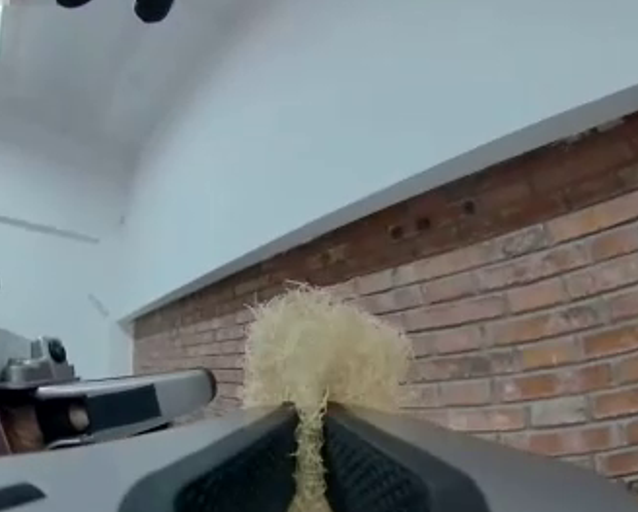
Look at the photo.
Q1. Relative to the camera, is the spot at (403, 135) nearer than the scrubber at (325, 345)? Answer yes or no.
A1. No.

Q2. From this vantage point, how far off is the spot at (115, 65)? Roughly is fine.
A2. Roughly 182 cm.

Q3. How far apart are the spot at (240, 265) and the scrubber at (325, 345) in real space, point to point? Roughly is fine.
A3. Roughly 106 cm.

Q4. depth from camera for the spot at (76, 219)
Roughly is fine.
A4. Roughly 217 cm.

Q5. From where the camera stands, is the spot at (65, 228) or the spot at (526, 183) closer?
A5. The spot at (526, 183).

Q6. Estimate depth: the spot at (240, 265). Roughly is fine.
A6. Roughly 111 cm.

